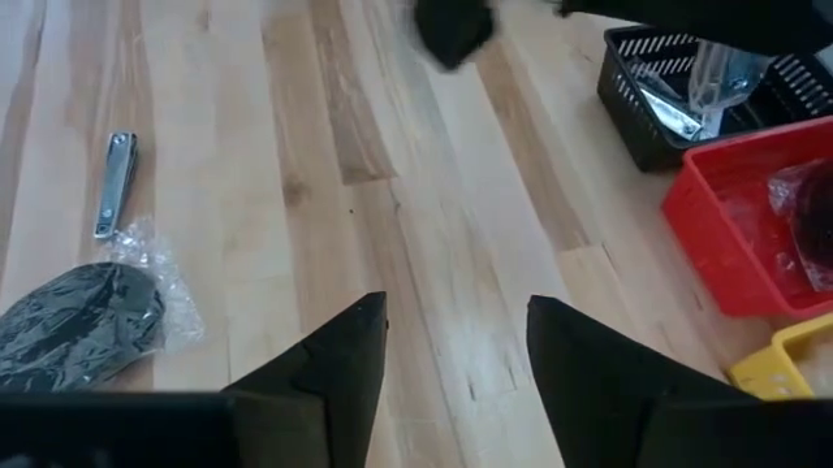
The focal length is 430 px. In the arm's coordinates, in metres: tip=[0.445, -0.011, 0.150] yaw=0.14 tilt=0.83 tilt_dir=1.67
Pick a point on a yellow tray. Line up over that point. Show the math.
Yellow tray: pixel (764, 375)
Going straight down, the gripper lands at: (422, 390)
Gap right in the image ≈ 0.191 m
Gap up in the image ≈ 0.006 m
Image right, in the arm's axes = (cos(yaw), sin(yaw)) = (cos(0.14), sin(0.14)) = (0.990, 0.140)
Image up, in the arm's axes = (-sin(yaw), cos(yaw)) = (-0.140, 0.990)
Move = gap right × image right + gap up × image up = 0.191 × (0.990, 0.140) + 0.006 × (-0.140, 0.990) = (0.188, 0.033) m
Goal = tip + move = (0.445, -0.011) + (0.188, 0.033) = (0.633, 0.022) m
Distance to move = √(0.188² + 0.033²) = 0.191 m
Lined up already (within 0.02 m)? 0.191 ≥ 0.02, so no
